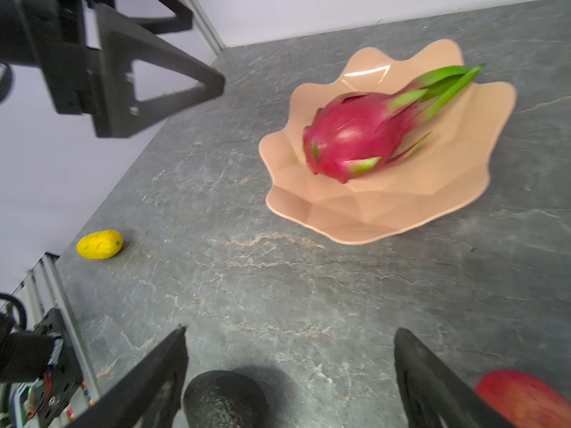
The TCP reaches the magenta dragon fruit at <353, 136> after a tool-frame translation of 6.8 centimeters to the right, 3.6 centimeters up and 18.6 centimeters forward.
